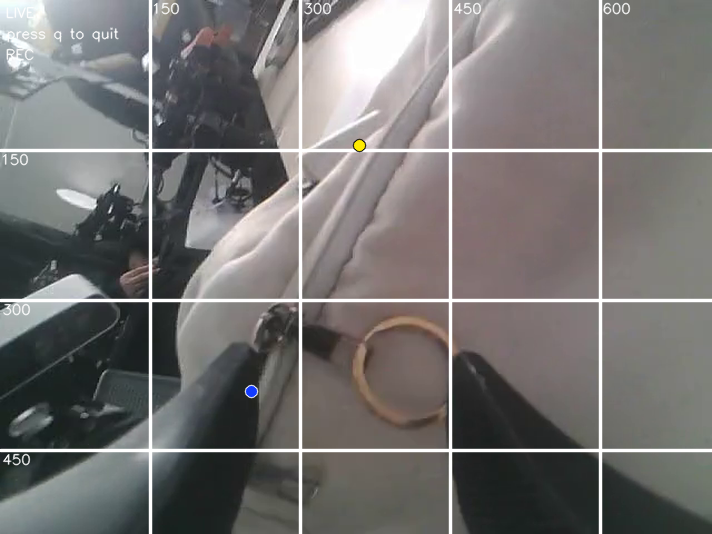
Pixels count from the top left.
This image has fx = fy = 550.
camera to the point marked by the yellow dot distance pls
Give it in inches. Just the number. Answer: 7.3
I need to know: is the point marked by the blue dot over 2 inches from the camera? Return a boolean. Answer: true
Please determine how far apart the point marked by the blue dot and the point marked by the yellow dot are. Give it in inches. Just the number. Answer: 3.9
